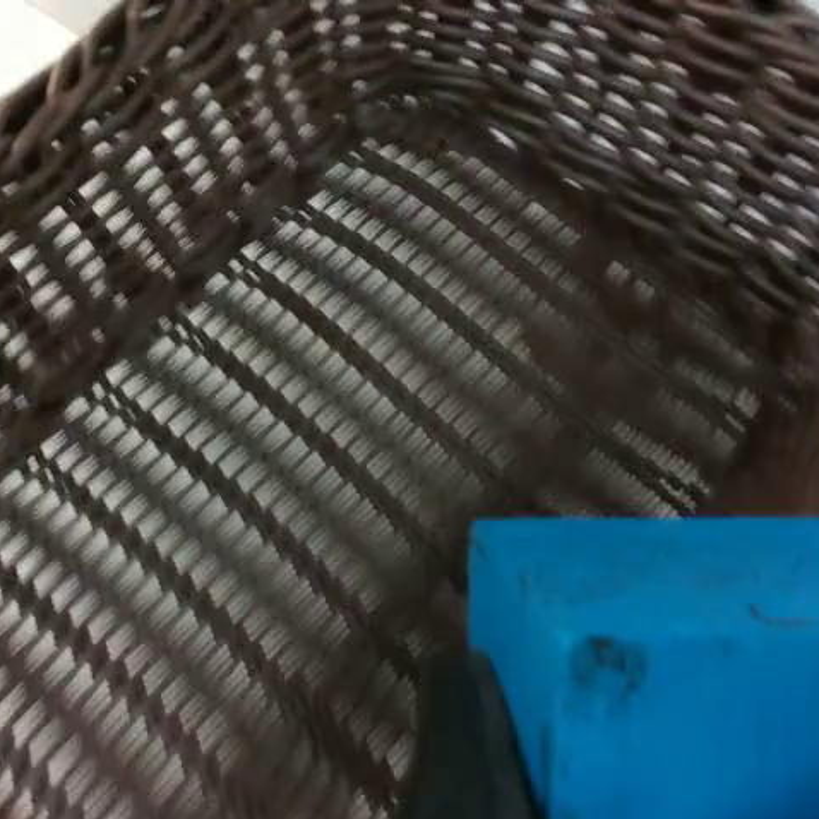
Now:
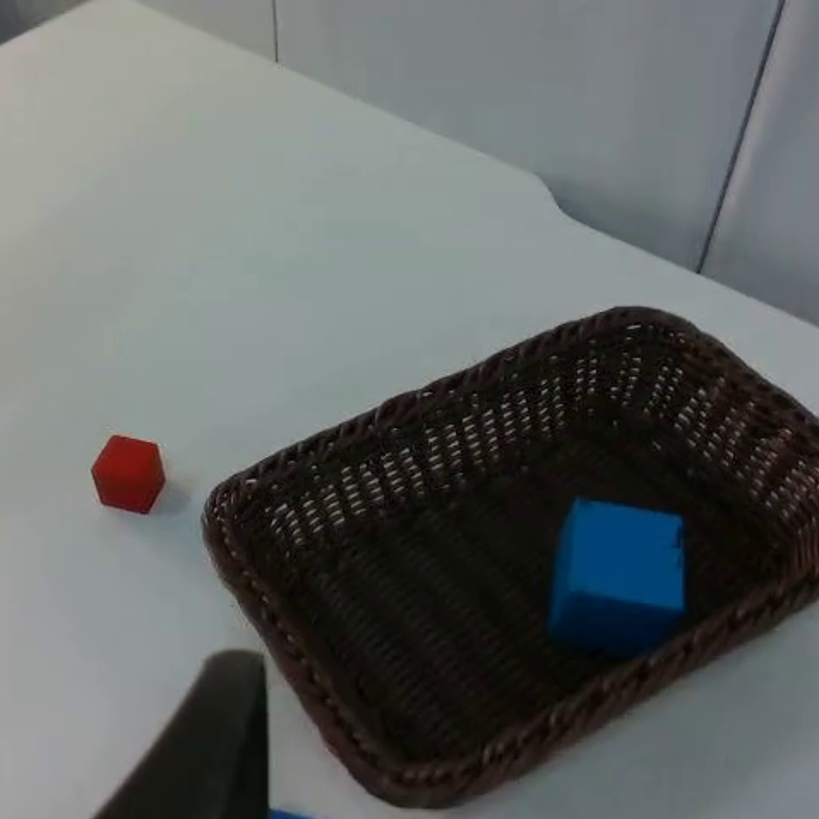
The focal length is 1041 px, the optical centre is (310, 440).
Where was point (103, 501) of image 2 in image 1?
out of view
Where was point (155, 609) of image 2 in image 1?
out of view
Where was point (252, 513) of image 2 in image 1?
out of view
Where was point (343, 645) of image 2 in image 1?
out of view
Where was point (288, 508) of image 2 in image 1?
out of view
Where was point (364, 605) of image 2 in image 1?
out of view
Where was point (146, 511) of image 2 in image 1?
out of view
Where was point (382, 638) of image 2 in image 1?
out of view
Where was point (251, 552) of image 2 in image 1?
out of view
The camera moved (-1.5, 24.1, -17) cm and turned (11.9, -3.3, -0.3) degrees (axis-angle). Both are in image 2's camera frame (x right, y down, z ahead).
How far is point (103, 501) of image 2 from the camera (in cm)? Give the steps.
In image 1: out of view, so can't triangulate
Estimated depth: about 58.5 cm
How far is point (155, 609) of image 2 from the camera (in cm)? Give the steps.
In image 1: out of view, so can't triangulate
Estimated depth: about 54.0 cm
